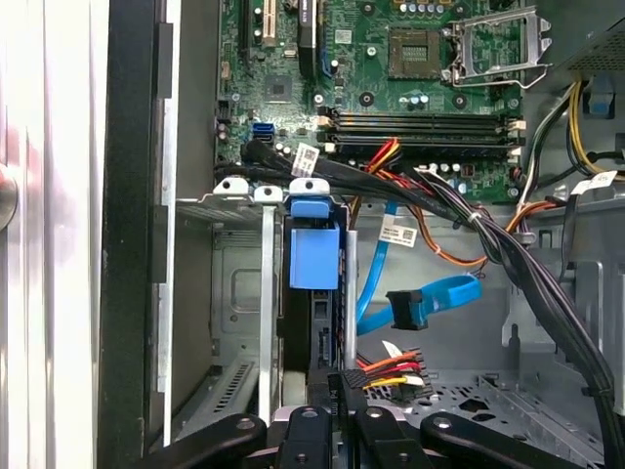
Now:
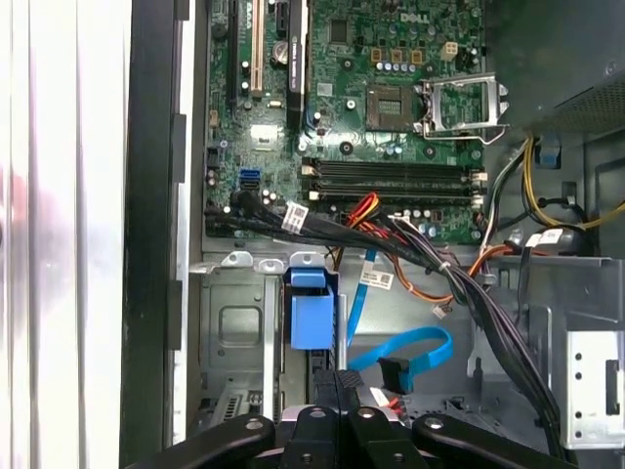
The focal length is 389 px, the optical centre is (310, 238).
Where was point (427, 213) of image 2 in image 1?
[456, 167]
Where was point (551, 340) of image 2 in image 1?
[602, 298]
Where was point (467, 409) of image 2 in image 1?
[502, 387]
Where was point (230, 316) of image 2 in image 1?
[243, 280]
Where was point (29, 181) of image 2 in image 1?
[44, 141]
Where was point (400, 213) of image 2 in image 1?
[426, 166]
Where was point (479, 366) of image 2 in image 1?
[516, 335]
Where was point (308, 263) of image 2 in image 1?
[310, 191]
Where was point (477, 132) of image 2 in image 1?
[514, 75]
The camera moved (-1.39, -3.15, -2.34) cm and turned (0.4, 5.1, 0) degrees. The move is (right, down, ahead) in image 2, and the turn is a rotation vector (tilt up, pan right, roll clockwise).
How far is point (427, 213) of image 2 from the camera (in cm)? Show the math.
Same point in image 1: (456, 167)
Lens distortion: small
With the camera's turn undone = (456, 167) rotated by (-0.4, -5.1, 0) degrees = (418, 172)
Parallax in y = 172 − 213 = -41 px
Pixels from centre = 172 − 238 = -66 px
Depth = (focal length × move down − pixels from centre × move ahead) / parallax = (389 × (-3.15) − (-66) × (-2.34)) / (-41) = (-1225.35 − 154.44) / (-41) = -1379.79 / (-41) = 33.7 cm
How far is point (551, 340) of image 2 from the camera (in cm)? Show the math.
Same point in image 1: (602, 298)
Lens distortion: small
With the camera's turn undone = (602, 298) rotated by (-0.4, -5.1, 0) degrees = (551, 297)
Parallax in y = 297 − 340 = -43 px
Pixels from centre = 297 − 238 = 59 px
Depth = (focal length × move down − pixels from centre × move ahead) / parallax = (389 × (-3.15) − 59 × (-2.34)) / (-43) = (-1225.35 − (-138.06)) / (-43) = -1087.29 / (-43) = 25.3 cm
